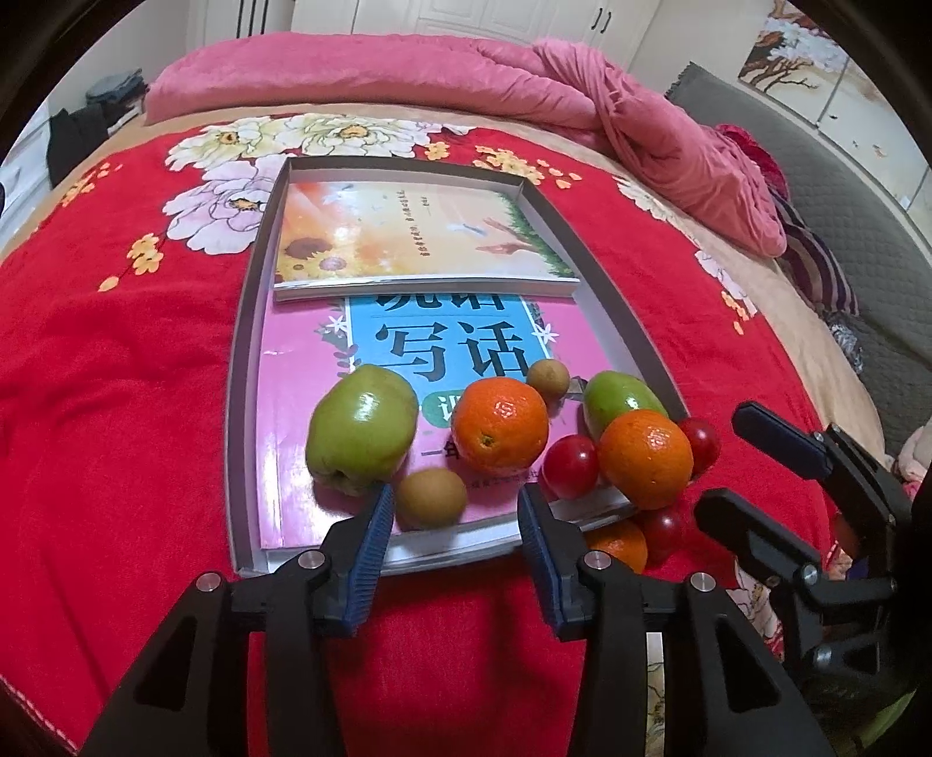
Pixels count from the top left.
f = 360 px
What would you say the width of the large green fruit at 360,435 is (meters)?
0.036 meters
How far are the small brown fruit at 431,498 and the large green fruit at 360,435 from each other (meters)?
0.032 meters
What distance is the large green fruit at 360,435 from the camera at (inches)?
4.7 inches
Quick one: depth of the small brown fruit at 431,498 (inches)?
4.7 inches
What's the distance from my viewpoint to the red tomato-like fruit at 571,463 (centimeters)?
14.9 centimeters
